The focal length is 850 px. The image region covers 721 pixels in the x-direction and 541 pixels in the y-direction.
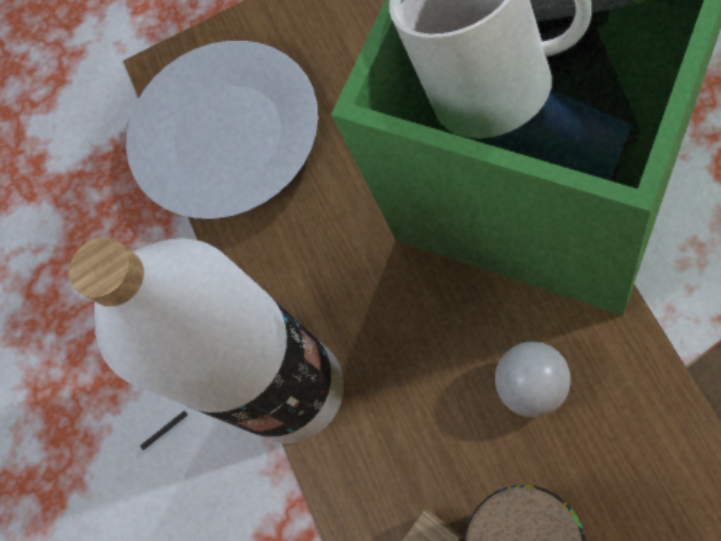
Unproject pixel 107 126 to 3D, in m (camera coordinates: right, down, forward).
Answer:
(-0.238, -0.137, 0.831)

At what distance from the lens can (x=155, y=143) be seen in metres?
0.799

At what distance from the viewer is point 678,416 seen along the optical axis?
2.073ft

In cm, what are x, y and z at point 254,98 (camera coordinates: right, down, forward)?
(-9.8, -15.9, 80.0)

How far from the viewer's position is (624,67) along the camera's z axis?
73.0 centimetres

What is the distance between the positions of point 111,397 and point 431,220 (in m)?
0.315

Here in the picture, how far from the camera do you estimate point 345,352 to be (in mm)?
707

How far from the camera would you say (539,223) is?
1.808 feet

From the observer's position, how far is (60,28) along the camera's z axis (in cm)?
88.1

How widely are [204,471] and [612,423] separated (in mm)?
326

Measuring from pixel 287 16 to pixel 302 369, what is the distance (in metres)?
0.393

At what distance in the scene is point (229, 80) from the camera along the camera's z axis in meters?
0.810

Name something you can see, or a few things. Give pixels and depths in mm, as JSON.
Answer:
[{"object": "plate", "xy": [222, 129], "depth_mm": 797}, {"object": "bottle", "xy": [207, 337], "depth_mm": 466}, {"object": "mug", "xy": [491, 53], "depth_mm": 507}]

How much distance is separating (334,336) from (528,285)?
16.6 cm

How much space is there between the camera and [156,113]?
807 millimetres
